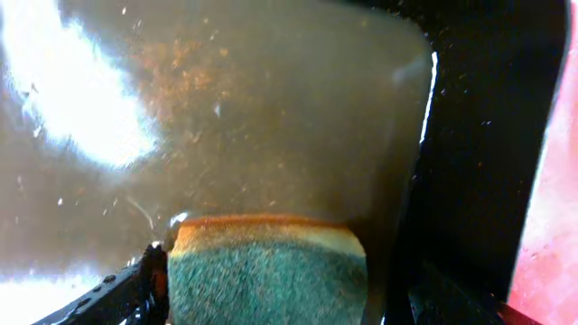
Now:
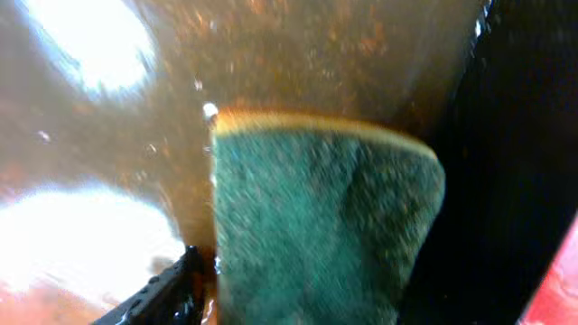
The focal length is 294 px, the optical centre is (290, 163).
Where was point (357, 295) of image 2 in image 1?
out of view
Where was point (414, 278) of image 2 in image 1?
on the gripper
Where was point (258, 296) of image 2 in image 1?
out of view
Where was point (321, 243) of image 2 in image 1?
out of view
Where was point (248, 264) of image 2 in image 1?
out of view
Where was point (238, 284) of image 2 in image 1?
out of view
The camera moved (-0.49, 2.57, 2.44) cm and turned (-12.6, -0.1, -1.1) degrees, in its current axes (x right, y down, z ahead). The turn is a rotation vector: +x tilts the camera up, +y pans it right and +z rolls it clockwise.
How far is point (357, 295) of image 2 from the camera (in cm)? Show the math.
Match in image 1: out of view, so can't triangulate
Estimated depth: about 8.2 cm
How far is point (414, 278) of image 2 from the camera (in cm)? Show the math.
Match in image 1: it moves with the camera, so can't triangulate
Estimated depth: about 8.1 cm
